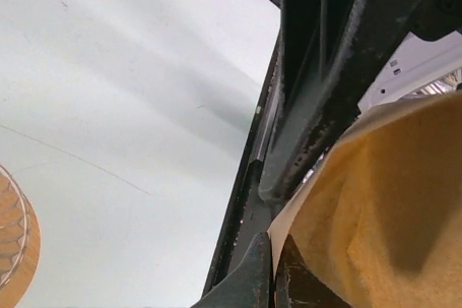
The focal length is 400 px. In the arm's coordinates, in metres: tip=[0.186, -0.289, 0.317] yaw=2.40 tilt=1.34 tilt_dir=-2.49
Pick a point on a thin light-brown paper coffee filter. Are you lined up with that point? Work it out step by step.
Thin light-brown paper coffee filter: pixel (421, 217)
Where the gripper would land, going straight down: (274, 241)
Offset right in the picture ≈ 0.016 m
Offset up in the picture ≈ -0.001 m
Picture right, in the arm's axes = (cos(yaw), sin(yaw)) = (cos(2.40), sin(2.40)) = (-0.737, 0.675)
Picture up, in the arm's axes = (-sin(yaw), cos(yaw)) = (-0.675, -0.737)
Move = offset right × picture right + offset up × picture up = 0.016 × (-0.737, 0.675) + (-0.001) × (-0.675, -0.737) = (-0.011, 0.012) m
Goal = tip + move = (0.186, -0.289) + (-0.011, 0.012) = (0.175, -0.277) m
Length of the move = √((-0.011)² + 0.012²) = 0.016 m
Lined up (within 0.02 m)? 0.016 < 0.02, so yes
